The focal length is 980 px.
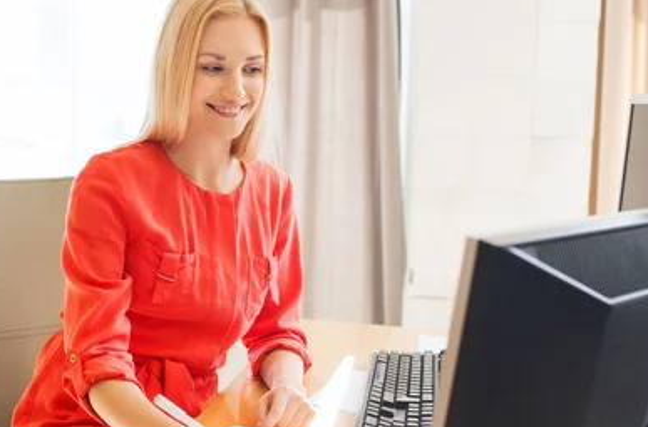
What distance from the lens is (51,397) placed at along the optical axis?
1.38 meters

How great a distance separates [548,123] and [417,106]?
0.30 metres

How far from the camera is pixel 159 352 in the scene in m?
1.40

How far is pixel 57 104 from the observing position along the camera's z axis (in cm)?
302

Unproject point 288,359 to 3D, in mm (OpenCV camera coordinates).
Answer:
(-53, 220, 1488)

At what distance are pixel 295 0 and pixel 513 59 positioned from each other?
2.26ft

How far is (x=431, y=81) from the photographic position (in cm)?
230

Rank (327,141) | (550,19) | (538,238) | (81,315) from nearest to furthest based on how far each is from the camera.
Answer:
1. (538,238)
2. (81,315)
3. (550,19)
4. (327,141)

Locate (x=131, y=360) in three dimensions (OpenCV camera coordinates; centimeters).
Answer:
(-26, 20, 130)

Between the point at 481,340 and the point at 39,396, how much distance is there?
910 millimetres

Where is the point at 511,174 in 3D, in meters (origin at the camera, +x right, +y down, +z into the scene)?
(0.44, -0.09, 2.31)

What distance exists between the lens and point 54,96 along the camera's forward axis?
9.90ft

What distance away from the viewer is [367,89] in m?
2.67

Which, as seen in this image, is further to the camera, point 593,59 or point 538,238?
point 593,59

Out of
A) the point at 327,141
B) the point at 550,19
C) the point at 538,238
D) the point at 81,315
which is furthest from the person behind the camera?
the point at 327,141

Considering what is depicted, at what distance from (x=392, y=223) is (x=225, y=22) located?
134 centimetres

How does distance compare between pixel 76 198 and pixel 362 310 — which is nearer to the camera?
pixel 76 198

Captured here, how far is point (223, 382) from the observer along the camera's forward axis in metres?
2.71

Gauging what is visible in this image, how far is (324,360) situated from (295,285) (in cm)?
14

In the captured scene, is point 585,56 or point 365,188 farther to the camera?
point 365,188

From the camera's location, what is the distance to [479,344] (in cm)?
68

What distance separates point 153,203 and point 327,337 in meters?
0.54

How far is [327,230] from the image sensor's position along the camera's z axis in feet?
8.90
